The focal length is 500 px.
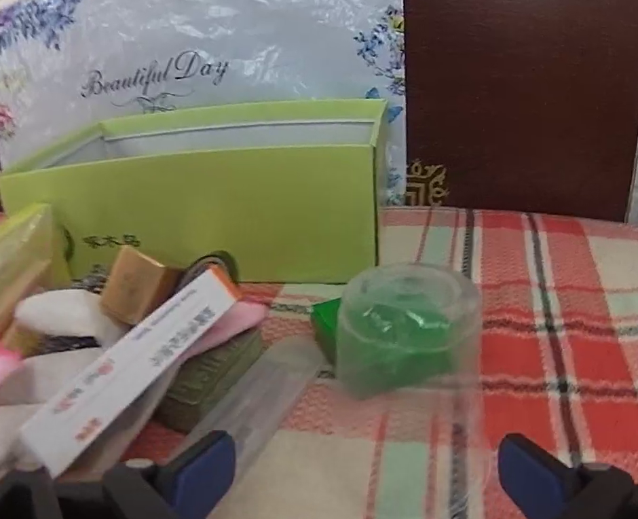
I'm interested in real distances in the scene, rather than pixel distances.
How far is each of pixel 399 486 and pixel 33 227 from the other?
10.89 inches

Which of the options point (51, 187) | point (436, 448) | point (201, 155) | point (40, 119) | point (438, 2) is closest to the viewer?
point (436, 448)

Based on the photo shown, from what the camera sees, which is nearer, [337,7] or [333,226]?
[333,226]

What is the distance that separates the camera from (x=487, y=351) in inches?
9.85

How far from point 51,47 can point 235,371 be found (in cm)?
45.1

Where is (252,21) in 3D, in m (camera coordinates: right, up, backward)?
(-0.063, 0.213, -0.414)

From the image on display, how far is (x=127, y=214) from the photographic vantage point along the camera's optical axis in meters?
0.322

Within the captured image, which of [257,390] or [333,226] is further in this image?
[333,226]

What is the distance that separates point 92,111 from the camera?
486 mm

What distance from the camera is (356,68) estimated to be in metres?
0.413

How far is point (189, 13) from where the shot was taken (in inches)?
16.64

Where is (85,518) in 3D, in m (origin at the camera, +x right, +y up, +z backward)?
(-0.044, -0.046, -0.077)

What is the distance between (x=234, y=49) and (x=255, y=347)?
0.302 metres

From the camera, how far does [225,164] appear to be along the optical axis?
293mm

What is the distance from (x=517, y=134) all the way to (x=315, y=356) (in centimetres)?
27.6

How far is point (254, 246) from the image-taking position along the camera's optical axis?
316 millimetres

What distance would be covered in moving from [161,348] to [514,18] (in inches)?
14.54

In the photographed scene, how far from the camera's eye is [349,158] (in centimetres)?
27.6

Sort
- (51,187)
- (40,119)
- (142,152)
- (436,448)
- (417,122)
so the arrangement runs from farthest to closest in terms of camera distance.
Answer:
1. (40,119)
2. (142,152)
3. (417,122)
4. (51,187)
5. (436,448)

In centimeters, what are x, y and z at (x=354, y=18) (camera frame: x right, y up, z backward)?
(2.6, 20.6, -39.5)

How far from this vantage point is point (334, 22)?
1.313ft

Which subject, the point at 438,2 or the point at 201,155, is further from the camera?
the point at 438,2

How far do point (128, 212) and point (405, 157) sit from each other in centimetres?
24.0
